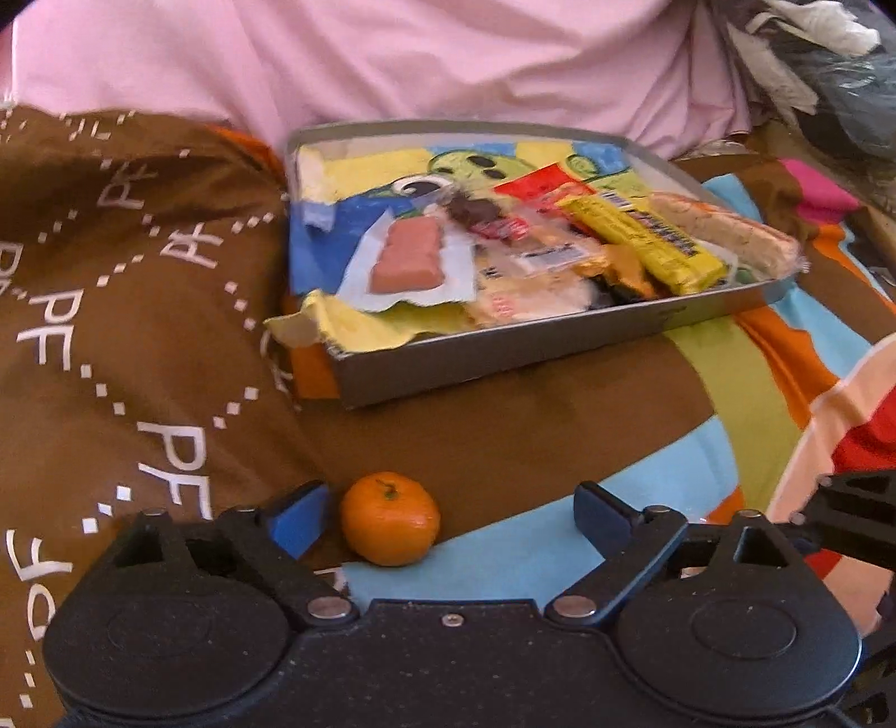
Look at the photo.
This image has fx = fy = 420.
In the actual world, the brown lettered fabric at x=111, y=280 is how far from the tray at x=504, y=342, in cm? 15.6 centimetres
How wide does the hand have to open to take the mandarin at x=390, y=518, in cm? 3.6 centimetres
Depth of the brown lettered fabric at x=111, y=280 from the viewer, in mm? 112 millimetres
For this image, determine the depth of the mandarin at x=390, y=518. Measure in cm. 13.8 centimetres
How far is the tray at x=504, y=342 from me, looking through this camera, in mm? 166 millimetres
